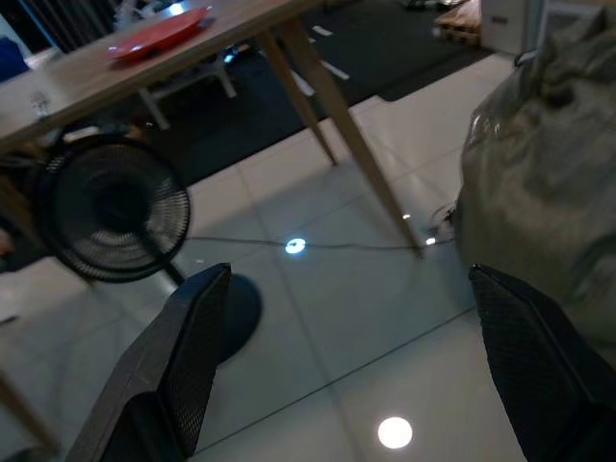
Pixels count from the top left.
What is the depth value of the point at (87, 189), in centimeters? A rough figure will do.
84 centimeters
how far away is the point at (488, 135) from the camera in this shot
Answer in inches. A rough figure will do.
28 inches
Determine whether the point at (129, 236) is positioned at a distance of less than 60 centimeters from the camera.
No
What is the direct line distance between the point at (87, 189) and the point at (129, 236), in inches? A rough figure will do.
5 inches
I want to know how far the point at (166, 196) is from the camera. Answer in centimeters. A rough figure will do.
89 centimeters
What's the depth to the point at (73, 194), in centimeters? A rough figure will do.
83 centimeters
